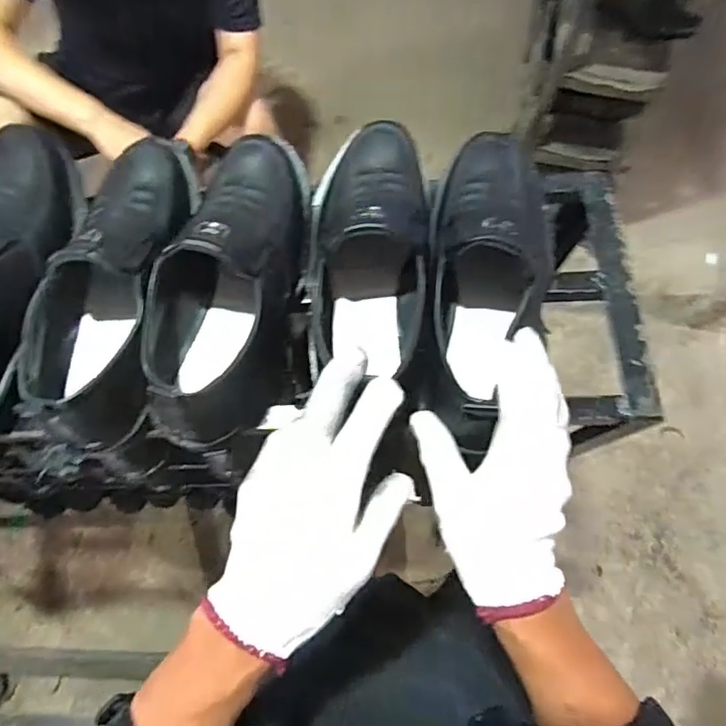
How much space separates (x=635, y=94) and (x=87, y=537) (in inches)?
64.09

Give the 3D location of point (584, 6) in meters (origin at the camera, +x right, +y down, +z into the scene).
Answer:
(0.401, -0.649, 0.994)

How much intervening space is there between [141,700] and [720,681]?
4.834 feet

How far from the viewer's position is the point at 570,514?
148.0 centimetres

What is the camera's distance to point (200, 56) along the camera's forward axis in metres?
1.11

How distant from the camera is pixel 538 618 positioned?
1.167ft

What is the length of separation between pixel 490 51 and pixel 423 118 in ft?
1.09

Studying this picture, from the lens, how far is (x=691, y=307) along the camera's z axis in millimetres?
1661

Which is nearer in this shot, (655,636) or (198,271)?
(198,271)

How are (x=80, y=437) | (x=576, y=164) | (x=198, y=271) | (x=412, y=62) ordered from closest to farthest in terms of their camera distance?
1. (x=80, y=437)
2. (x=198, y=271)
3. (x=576, y=164)
4. (x=412, y=62)

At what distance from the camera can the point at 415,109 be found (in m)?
2.01

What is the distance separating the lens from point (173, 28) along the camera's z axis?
104.7 cm

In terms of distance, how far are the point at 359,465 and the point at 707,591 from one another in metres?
1.40

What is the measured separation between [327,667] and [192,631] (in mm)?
260

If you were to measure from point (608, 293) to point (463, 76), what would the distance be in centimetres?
184.9

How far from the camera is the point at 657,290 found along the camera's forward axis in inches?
56.38

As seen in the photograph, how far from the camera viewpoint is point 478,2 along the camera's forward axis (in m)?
1.94

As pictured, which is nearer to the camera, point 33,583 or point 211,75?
point 211,75

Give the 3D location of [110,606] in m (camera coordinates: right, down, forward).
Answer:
(-0.661, 0.635, 1.398)

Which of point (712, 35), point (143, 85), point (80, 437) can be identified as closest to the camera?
point (80, 437)

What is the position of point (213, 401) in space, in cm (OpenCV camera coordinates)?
(-11.6, 2.9, 41.5)

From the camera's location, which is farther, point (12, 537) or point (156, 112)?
point (12, 537)

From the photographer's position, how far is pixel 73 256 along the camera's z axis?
37.9 cm
